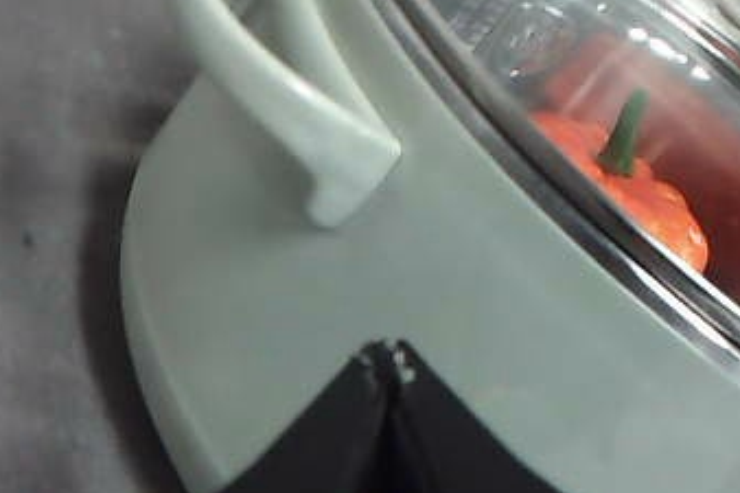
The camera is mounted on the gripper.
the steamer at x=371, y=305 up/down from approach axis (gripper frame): down 1.0 inches
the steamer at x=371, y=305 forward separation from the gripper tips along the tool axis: 2.6 inches
